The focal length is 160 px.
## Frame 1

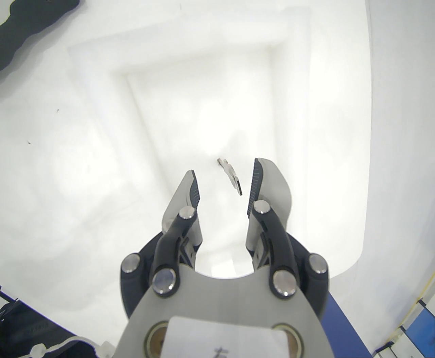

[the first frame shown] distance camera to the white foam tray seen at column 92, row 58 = 123 millimeters
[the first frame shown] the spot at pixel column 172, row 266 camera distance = 61 millimeters
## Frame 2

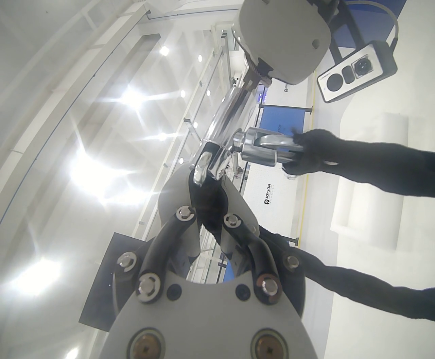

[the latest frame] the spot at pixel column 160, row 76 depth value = 4418 millimeters
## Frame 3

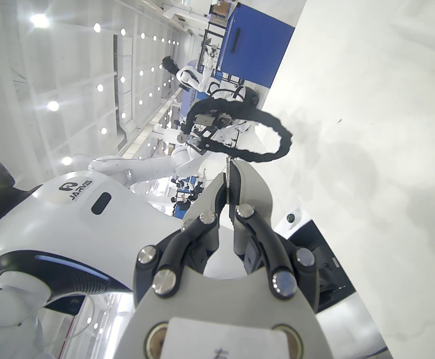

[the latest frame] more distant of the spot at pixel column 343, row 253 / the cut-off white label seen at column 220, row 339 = The spot at pixel column 343, row 253
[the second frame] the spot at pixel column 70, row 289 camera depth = 3262 millimeters
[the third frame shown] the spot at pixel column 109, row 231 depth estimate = 356 millimeters
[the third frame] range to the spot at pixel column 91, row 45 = 3376 millimeters
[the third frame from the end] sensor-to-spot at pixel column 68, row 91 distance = 128 millimeters
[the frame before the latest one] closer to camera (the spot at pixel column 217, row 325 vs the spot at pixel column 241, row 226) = The spot at pixel column 217, row 325
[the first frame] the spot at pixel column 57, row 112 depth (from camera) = 132 millimeters
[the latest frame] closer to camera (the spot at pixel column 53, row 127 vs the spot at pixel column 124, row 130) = The spot at pixel column 53, row 127
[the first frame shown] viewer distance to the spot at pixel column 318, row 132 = 173 millimeters
